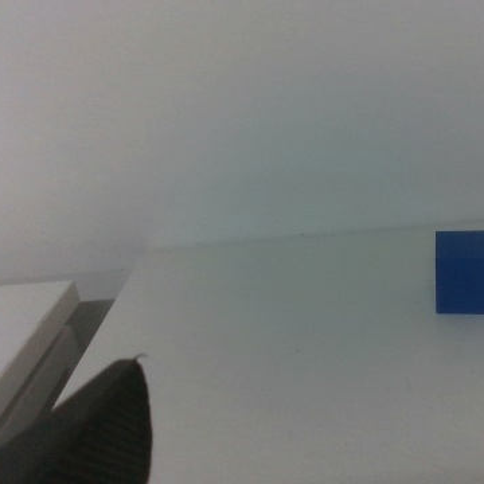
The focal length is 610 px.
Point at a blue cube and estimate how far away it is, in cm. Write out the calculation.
Pixel: (468, 250)
Edges: (469, 231), (469, 313)
Apparent span = 313 - 231 = 82 px
Physical span ≈ 6.8 cm
Distance from the camera = focal length * physical span / apparent span = 610 * 6.8 / 82 = 50.6 cm
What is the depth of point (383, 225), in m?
0.659
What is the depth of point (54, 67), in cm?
59.6
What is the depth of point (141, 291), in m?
0.592
